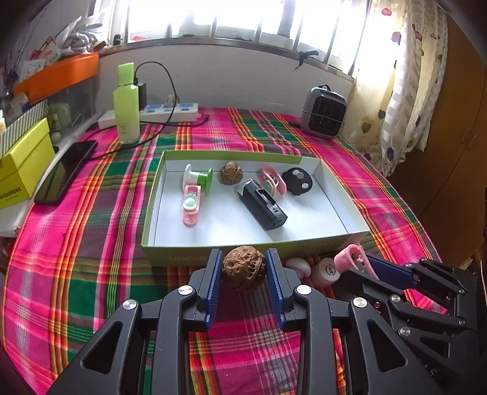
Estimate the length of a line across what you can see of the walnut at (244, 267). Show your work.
Real span ≈ 2.9 cm
Edge pixels: (241, 291), (247, 245)
Span in pixels = √((247 - 241)² + (291 - 245)²) = 46 px
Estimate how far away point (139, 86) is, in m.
0.314
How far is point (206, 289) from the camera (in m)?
0.080
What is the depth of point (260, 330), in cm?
13.5
